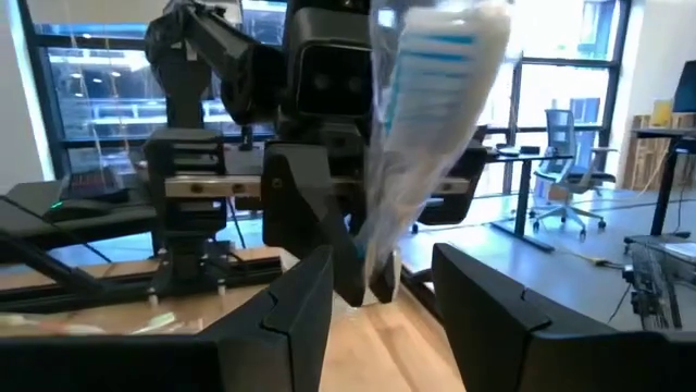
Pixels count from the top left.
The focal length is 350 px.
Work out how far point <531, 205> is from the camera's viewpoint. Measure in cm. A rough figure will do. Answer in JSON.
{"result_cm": 356}
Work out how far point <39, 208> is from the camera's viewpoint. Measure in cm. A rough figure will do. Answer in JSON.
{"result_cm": 82}
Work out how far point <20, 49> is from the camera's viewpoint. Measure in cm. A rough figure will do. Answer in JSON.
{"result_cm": 282}
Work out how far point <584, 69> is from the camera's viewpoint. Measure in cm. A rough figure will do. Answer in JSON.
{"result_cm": 412}
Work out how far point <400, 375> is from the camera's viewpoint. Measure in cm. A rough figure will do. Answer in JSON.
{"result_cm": 42}
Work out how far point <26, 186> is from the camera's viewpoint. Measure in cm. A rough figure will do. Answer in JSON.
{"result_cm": 105}
